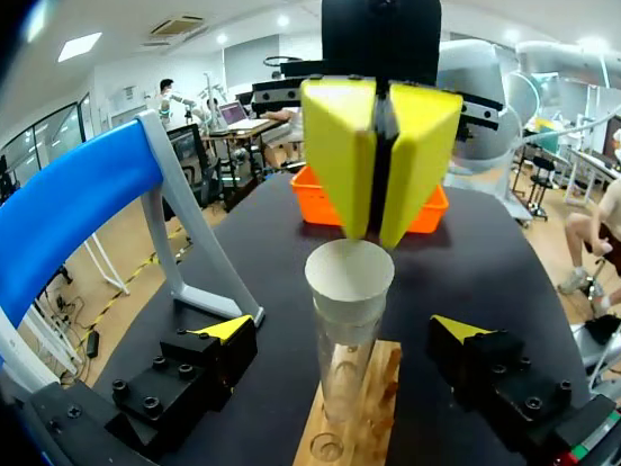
Estimate the distance that separates the spot at <326, 224> and the spot at <543, 202>. (Unit: centimeters) Tell me briefly.
Answer: The spot at <326, 224> and the spot at <543, 202> sit about 332.4 centimetres from each other.
Estimate the distance that separates the spot at <392, 70> and the spot at <304, 321>. (Unit: centimeters) Tell me briefly.
Answer: The spot at <392, 70> and the spot at <304, 321> sit about 28.4 centimetres from each other.
Estimate the distance that separates the spot at <189, 249> and the spot at <159, 334>. (Unit: centimeters) Tell me briefly.
Answer: The spot at <189, 249> and the spot at <159, 334> sit about 160.1 centimetres from each other.
What's the camera depth reading for the spot at <326, 224>? (Unit: centimeters) Tell me briefly.
Answer: From the viewpoint of this photo, the spot at <326, 224> is 47.5 centimetres away.
Is the spot at <304, 321> nearer than 21 centimetres to the camera or not?
Answer: No.
